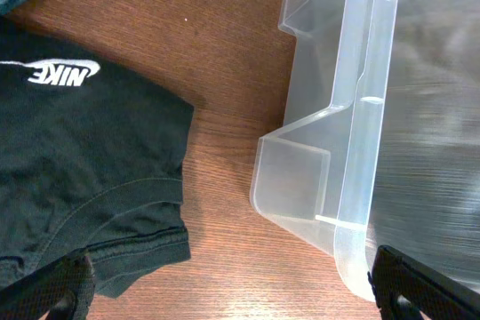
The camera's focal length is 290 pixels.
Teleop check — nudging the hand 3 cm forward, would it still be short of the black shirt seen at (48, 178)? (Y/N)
Y
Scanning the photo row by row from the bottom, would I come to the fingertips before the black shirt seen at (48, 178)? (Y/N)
Y.
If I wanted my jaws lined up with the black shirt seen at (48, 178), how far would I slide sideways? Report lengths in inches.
Maybe 4.2 in to the left.
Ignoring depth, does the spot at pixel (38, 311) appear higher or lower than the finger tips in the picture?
In the picture, the spot at pixel (38, 311) appears lower than the finger tips.
